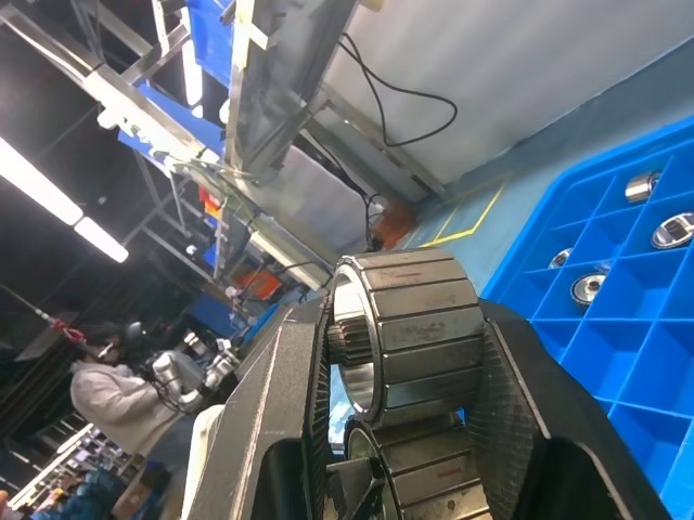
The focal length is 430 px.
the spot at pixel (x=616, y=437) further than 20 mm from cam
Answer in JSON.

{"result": true}

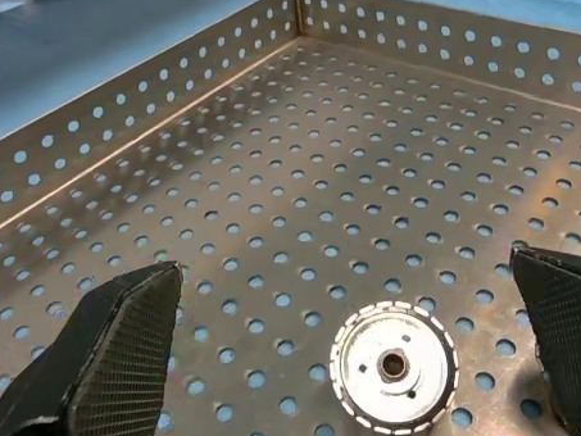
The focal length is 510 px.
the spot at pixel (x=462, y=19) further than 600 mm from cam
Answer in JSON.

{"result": false}

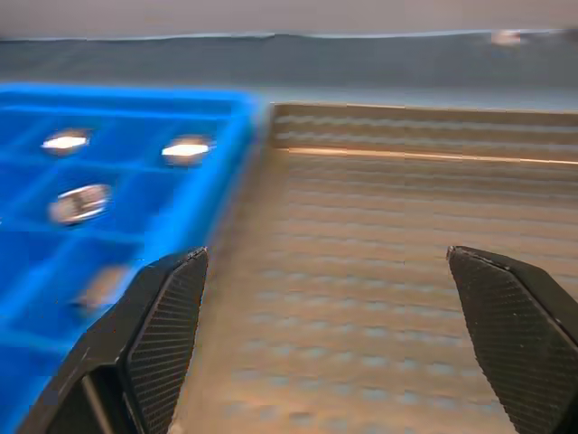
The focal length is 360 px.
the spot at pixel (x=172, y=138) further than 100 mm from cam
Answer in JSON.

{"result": true}

